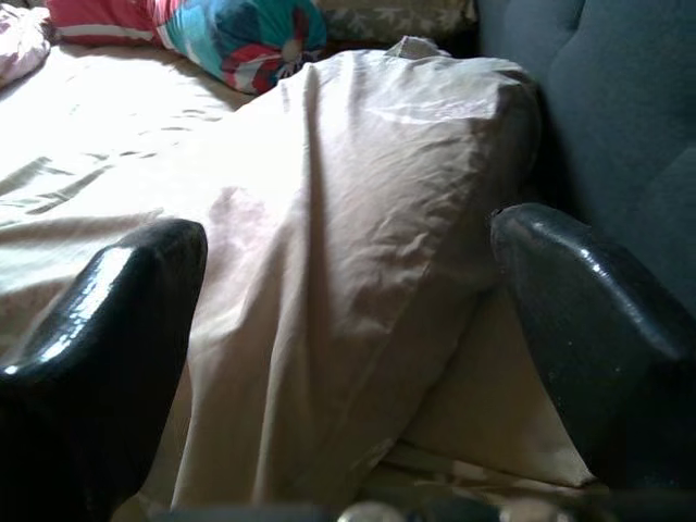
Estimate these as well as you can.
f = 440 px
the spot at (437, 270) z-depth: 12in.
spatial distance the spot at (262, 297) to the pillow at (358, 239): 3in.
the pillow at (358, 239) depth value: 11in.
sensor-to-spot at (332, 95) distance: 20in.
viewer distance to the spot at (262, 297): 9in.
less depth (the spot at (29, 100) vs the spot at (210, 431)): The spot at (210, 431).
